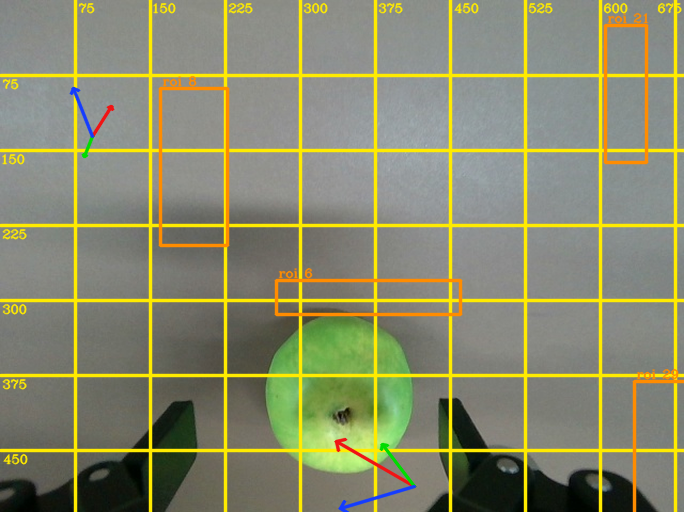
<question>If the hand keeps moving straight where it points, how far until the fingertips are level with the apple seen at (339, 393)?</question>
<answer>0.026 meters</answer>
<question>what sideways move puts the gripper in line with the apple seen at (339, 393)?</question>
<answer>Right 0.009 meters</answer>
